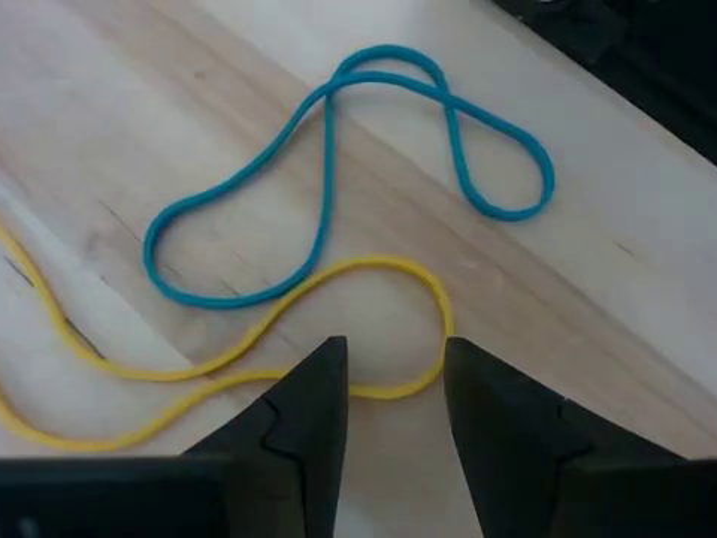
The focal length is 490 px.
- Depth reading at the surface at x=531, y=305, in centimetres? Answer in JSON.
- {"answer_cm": 12.2}
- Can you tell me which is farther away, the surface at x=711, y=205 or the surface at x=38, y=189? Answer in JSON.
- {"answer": "surface at x=711, y=205"}
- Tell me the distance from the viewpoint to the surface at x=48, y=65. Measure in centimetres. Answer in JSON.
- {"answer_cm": 12.6}
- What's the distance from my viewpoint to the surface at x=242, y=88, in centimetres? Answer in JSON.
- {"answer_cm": 13.1}
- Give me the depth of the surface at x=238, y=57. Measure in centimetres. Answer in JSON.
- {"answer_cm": 13.4}
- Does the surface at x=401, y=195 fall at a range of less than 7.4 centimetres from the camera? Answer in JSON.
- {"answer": false}
